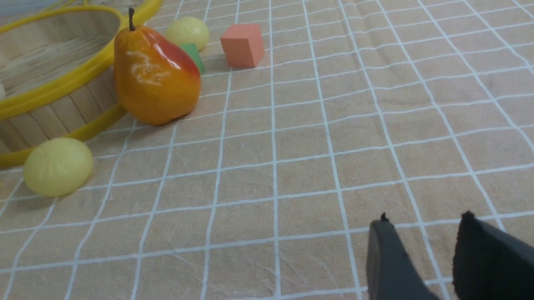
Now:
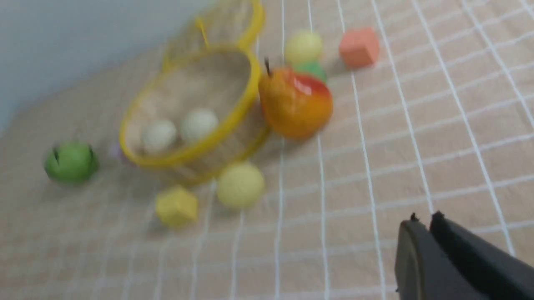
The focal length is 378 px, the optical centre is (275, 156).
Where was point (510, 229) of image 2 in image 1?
[351, 233]
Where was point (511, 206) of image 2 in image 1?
[357, 212]
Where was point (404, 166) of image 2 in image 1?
[257, 164]
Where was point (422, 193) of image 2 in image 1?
[270, 193]
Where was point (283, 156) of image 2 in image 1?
[127, 143]
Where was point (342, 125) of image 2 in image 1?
[204, 119]
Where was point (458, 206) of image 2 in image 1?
[304, 208]
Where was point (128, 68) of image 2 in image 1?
out of view
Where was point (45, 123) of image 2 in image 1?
out of view
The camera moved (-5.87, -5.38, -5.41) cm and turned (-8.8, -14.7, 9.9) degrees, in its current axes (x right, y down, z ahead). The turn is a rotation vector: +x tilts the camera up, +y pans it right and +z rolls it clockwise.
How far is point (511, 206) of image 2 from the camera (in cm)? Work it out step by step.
In image 1: (357, 212)
Lens distortion: small
With the camera's turn undone = (357, 212) rotated by (8.8, 14.7, -9.9) degrees = (470, 131)
Shift in y = 131 - 206 = -75 px
Pixels from centre = 131 - 156 = -25 px
Depth = (focal length · move down - pixels from centre · move ahead) / shift = (378 · (-5.38) - (-25) · (-5.41)) / (-75) = (-2033.64 - 135.25) / (-75) = -2168.89 / (-75) = 28.9 cm
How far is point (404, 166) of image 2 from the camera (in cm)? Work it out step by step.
In image 1: (257, 164)
Lens distortion: small
With the camera's turn undone = (257, 164) rotated by (8.8, 14.7, -9.9) degrees = (352, 100)
Shift in y = 100 - 166 = -66 px
Pixels from centre = 100 - 156 = -56 px
Depth = (focal length · move down - pixels from centre · move ahead) / shift = (378 · (-5.38) - (-56) · (-5.41)) / (-66) = (-2033.64 - 302.96) / (-66) = -2336.6 / (-66) = 35.4 cm
